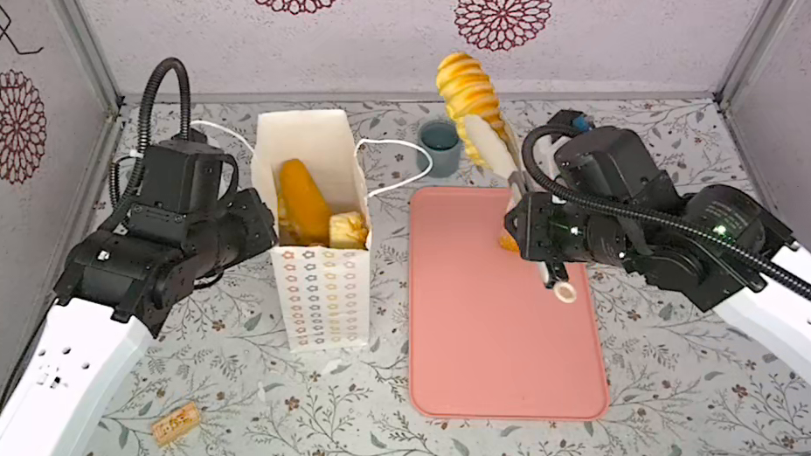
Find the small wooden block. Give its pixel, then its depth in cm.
(182, 418), 84.7 cm
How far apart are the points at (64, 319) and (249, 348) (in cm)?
48.3
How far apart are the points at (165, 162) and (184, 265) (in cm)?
8.5
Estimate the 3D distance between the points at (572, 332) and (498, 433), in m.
0.29
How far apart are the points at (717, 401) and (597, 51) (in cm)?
63.7
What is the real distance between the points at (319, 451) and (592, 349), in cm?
39.9
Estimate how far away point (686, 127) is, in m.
1.20
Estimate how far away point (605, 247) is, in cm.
54.2
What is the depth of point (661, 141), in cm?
118.1
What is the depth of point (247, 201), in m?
0.65
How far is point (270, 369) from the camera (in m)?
0.91
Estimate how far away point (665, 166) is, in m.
1.15
